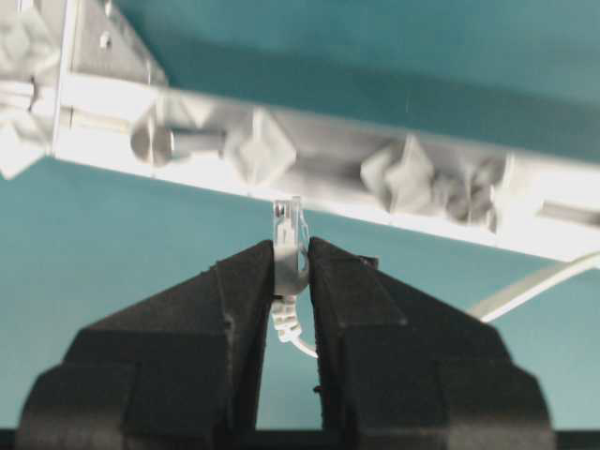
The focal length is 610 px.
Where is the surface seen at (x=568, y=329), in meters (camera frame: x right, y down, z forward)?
(0.102, 0.036, 0.229)

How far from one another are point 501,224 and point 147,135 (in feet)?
0.37

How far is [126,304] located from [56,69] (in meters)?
0.10

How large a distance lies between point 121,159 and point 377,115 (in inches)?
3.73

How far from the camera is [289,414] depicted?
24.8cm

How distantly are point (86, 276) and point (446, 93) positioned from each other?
16.2 cm

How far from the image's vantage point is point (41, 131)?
0.21 metres

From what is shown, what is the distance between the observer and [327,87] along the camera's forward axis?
230 millimetres

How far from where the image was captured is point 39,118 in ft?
0.70

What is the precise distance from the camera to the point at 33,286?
25.9cm

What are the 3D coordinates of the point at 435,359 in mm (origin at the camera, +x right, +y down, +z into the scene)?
(18, 16, 79)

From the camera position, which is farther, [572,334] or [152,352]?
[572,334]

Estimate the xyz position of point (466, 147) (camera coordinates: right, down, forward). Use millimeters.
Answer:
(55, -28, 197)

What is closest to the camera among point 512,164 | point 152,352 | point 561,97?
point 152,352

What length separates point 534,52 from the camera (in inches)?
8.57

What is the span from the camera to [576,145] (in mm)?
219

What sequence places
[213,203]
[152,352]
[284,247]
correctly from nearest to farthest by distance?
[152,352], [284,247], [213,203]

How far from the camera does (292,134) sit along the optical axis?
20.4 cm

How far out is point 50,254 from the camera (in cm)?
25.6

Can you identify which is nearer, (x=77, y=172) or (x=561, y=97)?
(x=561, y=97)

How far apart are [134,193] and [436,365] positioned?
192mm

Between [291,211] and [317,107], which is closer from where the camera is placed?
[291,211]
